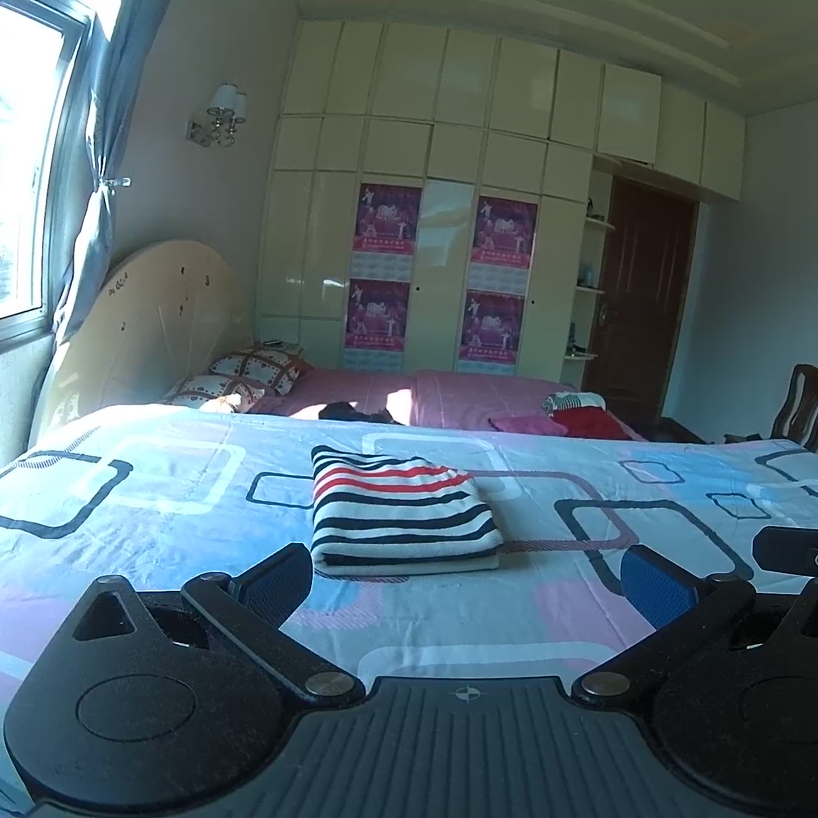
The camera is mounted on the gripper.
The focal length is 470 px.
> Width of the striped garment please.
21.7 centimeters
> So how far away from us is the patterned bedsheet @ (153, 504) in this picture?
53.3 centimeters
